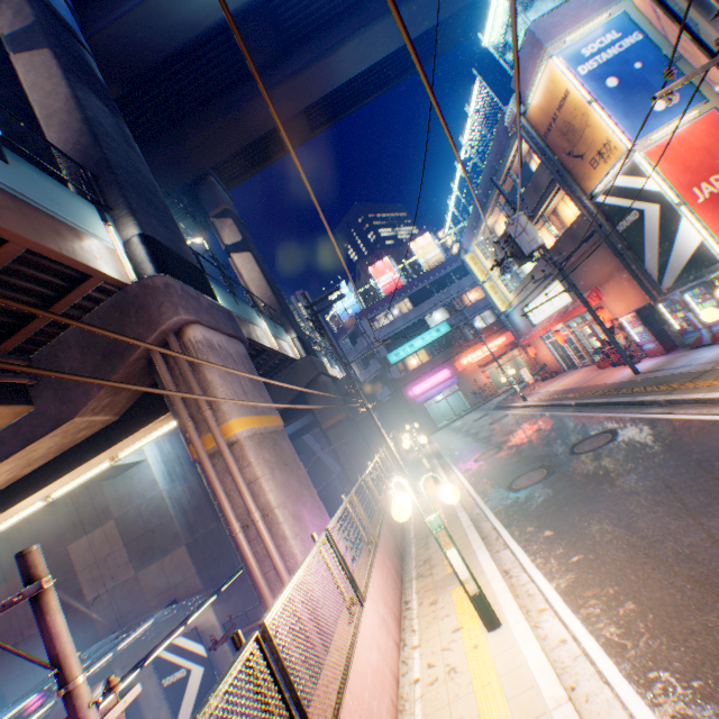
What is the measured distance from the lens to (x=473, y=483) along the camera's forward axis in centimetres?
1289

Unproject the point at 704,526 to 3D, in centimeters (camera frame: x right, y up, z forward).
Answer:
(479, -231, 498)

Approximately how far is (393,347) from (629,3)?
31515 mm

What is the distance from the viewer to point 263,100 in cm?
2266

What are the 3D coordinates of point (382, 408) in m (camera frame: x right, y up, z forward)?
(2.71, -5.75, 42.31)

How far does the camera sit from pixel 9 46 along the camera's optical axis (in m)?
11.4

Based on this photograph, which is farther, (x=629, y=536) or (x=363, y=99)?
(x=363, y=99)

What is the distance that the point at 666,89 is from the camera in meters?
5.57

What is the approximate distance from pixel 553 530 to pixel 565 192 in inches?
554

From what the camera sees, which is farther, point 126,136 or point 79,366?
point 126,136

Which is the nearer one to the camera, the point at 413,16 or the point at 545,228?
the point at 545,228

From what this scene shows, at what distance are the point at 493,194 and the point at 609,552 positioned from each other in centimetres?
2041

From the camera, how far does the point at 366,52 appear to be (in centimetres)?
2336

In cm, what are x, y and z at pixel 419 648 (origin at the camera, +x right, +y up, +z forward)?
(92, -443, 550)

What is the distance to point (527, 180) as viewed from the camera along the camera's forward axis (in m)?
19.3

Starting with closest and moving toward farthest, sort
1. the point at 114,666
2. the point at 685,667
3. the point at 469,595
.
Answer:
the point at 685,667
the point at 469,595
the point at 114,666

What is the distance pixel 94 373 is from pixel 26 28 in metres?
11.9

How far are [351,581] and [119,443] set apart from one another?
8141 millimetres

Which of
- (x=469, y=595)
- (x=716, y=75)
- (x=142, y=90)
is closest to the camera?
(x=469, y=595)

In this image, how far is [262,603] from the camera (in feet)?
29.2

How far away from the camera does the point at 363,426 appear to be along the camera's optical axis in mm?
35719

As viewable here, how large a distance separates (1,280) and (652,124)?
18618 millimetres

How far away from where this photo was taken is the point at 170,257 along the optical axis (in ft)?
33.7
